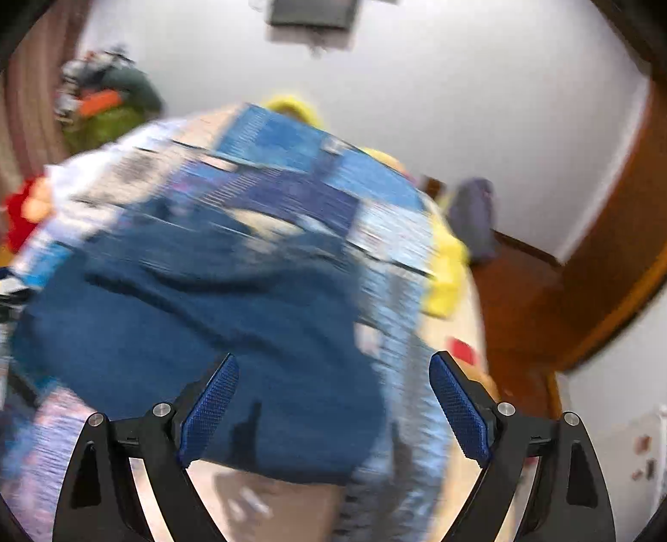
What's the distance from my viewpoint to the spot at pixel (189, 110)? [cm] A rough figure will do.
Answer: Approx. 120 centimetres.
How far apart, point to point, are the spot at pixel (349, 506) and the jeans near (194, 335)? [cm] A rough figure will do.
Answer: Approx. 19 centimetres.
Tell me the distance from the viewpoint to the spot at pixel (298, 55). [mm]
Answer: Approx. 982 millimetres.
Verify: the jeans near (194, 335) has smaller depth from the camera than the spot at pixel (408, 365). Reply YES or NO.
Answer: YES.
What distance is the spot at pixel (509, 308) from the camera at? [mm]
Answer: Approx. 1159 millimetres.
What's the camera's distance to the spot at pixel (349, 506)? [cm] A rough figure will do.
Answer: Approx. 14 centimetres.
